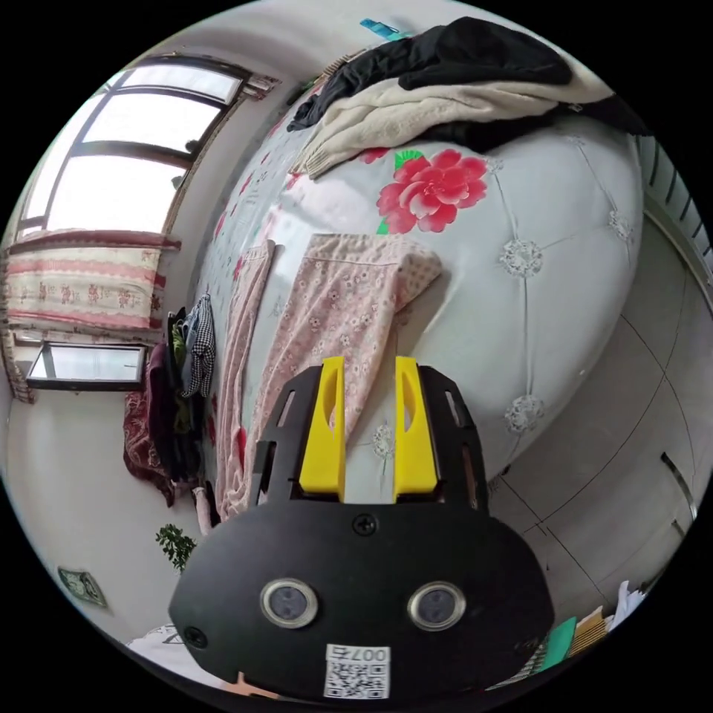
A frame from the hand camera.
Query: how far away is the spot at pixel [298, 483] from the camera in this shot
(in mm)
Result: Along the camera's viewing axis, the spot at pixel [298, 483] is 61 mm out.
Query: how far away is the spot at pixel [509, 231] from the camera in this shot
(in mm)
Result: Along the camera's viewing axis, the spot at pixel [509, 231] is 115 mm out.
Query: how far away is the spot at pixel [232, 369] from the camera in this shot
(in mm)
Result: Along the camera's viewing axis, the spot at pixel [232, 369] is 419 mm out.
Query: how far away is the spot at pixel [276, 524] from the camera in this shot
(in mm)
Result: Along the camera's viewing axis, the spot at pixel [276, 524] is 43 mm out.
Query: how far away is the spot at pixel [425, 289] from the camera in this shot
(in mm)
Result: Along the camera's viewing axis, the spot at pixel [425, 289] is 164 mm out.
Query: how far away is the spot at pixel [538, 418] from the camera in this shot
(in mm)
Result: Along the camera's viewing axis, the spot at pixel [538, 418] is 108 mm out.
